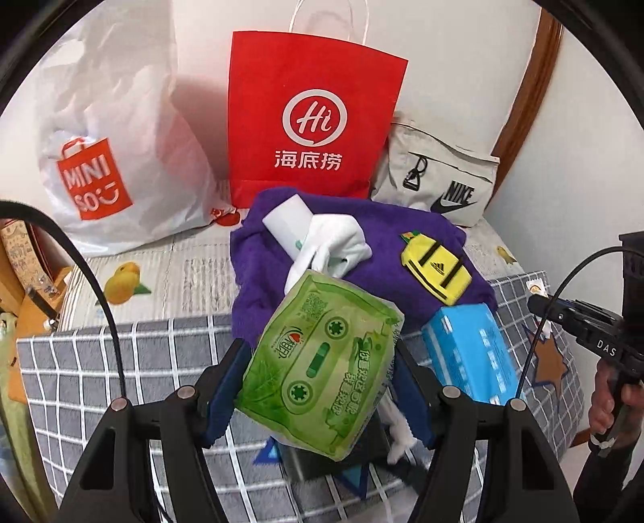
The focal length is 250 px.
[request] Distance of the spot at <442, 297> from camera < 40 centimetres? Yes or no?
[reply] yes
[request] Please verify whether the lens is less than 4 centimetres from the green tissue pack @ <322, 362>. Yes or no?
[reply] no
[request] Which sits closer to the camera, the spot at <301, 314> or the spot at <209, 189>, in this frame?
[reply] spot at <301, 314>
[request] What is the depth value of the spot at <333, 271> in cm? Number only.
[reply] 27.3
[request] Could you check if the spot at <321, 111> is closer to the camera than 20 centimetres? Yes or no?
[reply] no
[request] How far off is the spot at <135, 113> from whoever took this picture in cm? Number only.
[reply] 14.2
